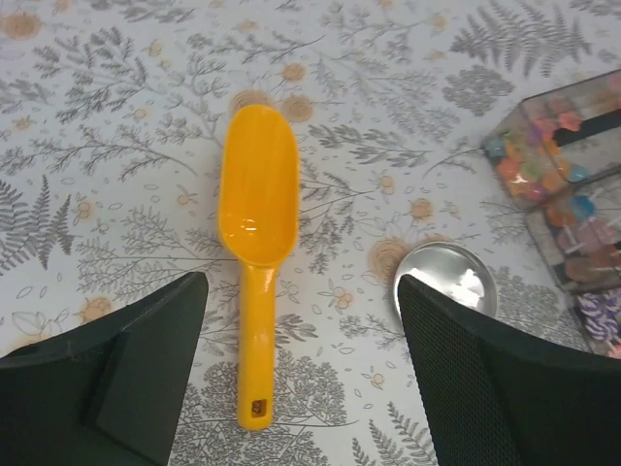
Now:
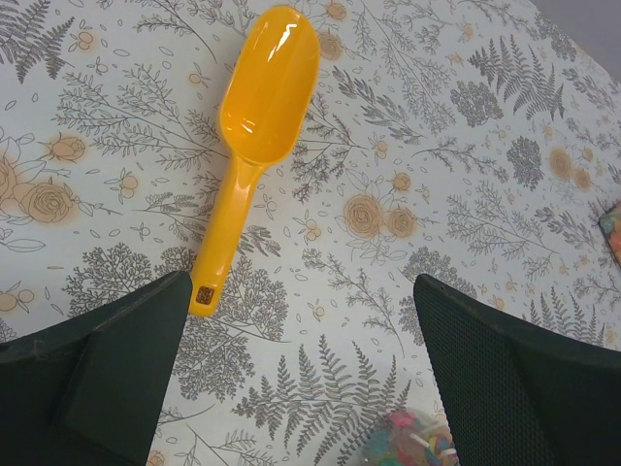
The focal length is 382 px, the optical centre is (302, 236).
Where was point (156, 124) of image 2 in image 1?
[163, 256]
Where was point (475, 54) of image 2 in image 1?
[456, 40]
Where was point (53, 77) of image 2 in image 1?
[68, 253]
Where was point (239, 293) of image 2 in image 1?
[288, 389]
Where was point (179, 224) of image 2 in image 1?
[211, 341]
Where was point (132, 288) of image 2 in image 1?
[187, 418]
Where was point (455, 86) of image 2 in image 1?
[445, 84]
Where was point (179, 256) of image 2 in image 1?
[220, 373]
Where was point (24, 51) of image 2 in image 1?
[41, 242]
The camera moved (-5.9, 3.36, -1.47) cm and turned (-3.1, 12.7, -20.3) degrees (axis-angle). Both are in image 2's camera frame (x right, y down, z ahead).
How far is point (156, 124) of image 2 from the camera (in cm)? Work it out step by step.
Match in image 1: (163, 256)
Lens distortion: small
With the camera's turn undone = (163, 256) rotated by (3.1, -12.7, 20.3) degrees = (64, 165)
Disparity in x = 64 - 156 = -92 px
Pixels from centre = 64 - 302 = -238 px
Depth = (focal length * move right - pixels from centre * move ahead) / disparity = (382 * (-5.9) - (-238) * (-1.47)) / (-92) = (-2253.8 - 349.86) / (-92) = -2603.66 / (-92) = 28.3 cm
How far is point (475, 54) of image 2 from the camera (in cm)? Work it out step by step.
Match in image 1: (456, 40)
Lens distortion: small
With the camera's turn undone = (456, 40) rotated by (3.1, -12.7, 20.3) degrees = (426, 79)
Disparity in x = 426 - 475 = -49 px
Pixels from centre = 426 - 302 = 124 px
Depth = (focal length * move right - pixels from centre * move ahead) / disparity = (382 * (-5.9) - 124 * (-1.47)) / (-49) = (-2253.8 - (-182.28)) / (-49) = -2071.52 / (-49) = 42.3 cm
